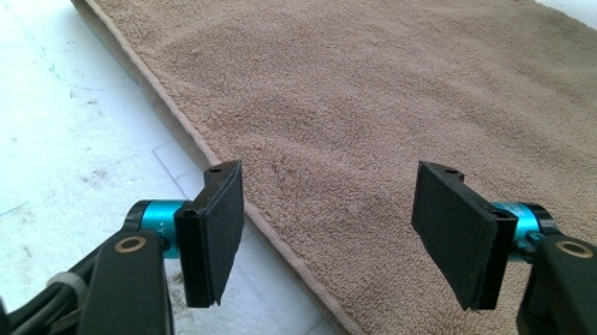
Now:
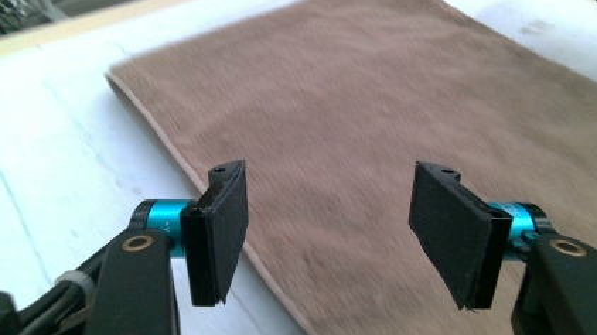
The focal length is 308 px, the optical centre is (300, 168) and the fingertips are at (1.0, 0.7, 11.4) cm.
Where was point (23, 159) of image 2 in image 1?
out of view
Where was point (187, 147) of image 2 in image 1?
[150, 55]
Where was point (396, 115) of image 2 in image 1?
[385, 46]
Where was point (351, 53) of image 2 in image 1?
out of view
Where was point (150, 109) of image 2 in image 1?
[112, 17]
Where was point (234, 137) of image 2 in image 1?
[204, 51]
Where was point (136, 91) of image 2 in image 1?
out of view
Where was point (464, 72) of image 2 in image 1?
[460, 11]
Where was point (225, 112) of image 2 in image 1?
[198, 28]
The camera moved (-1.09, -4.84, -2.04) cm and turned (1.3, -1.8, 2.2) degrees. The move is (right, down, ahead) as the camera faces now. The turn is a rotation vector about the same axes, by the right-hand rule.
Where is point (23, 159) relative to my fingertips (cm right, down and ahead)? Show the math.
Same point in image 1: out of view, so can't triangulate
Depth by eye: about 20.9 cm
Right of the camera: about -19.0 cm
Down from the camera: about -0.6 cm
From the fingertips = (right, down, depth) - fingertips = (-19.0, -0.6, 20.9) - (1.0, 0.7, 11.4) = (-20.0, -1.3, 9.5) cm
Between the fingers? no
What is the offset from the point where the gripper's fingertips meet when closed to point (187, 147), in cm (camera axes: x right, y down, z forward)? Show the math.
Same point in image 1: (150, 55)
Lens distortion: small
Corrected for the turn = (150, 55) rotated by (-1.3, 1.8, -2.2) degrees = (159, 70)
Shift in y = 70 - 147 = -77 px
Pixels from centre = 70 - 168 = -98 px
Depth = (focal length * move down - pixels from centre * move ahead) / shift = (308 * (-4.84) - (-98) * (-2.04)) / (-77) = (-1490.72 - 199.92) / (-77) = -1690.64 / (-77) = 22.0 cm
Right of the camera = (x - centre x) * depth / focal length = (187 - 300) * 22.0 / 308 = -8.1 cm
Down from the camera = (y - centre y) * depth / focal length = (147 - 168) * 22.0 / 308 = -1.5 cm
From the fingertips = (right, down, depth) - fingertips = (-8.1, -1.5, 22.0) - (1.0, 0.7, 11.4) = (-9.1, -2.2, 10.6) cm
Between the fingers? no
